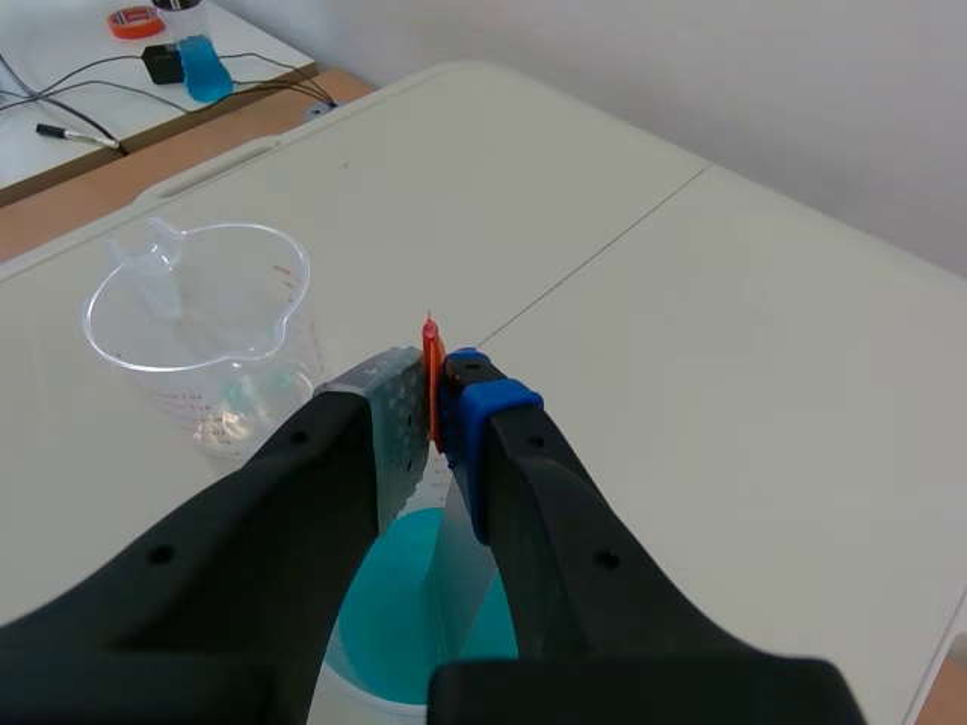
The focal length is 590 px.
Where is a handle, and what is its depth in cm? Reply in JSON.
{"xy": [253, 150], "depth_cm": 47.8}
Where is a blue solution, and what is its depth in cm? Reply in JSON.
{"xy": [206, 76], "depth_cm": 90.0}
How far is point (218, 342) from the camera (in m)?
0.312
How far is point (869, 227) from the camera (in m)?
0.532
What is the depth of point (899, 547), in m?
0.272
